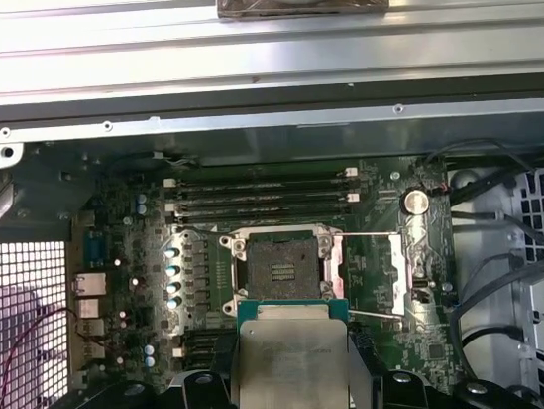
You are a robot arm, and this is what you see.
**Let me check the distance from the motherboard located at (134, 254) to the point at (534, 81).**
around 29.8 centimetres

**The point at (246, 149) — depth?**
around 29.4 centimetres

**How do the point at (165, 106) and the cpu cover located at (396, 272) compare, which is closer to the camera?**
the point at (165, 106)

**Going by depth from the camera, is the motherboard located at (134, 254) the nearer one relative to the point at (534, 81)? Return a boolean.**
false

**From the viewpoint of this shot, is the point at (227, 5) under 20 centimetres away? Return a boolean.**
false

**How far does the point at (193, 138) lie from the point of view of this shot?**
around 25.0 centimetres

**is the point at (136, 390) more distant from the lens than the point at (149, 165)
Return a boolean.**
false

**How much is the distance from the cpu cover located at (396, 272) to the point at (227, 5)?**
around 28.1 centimetres

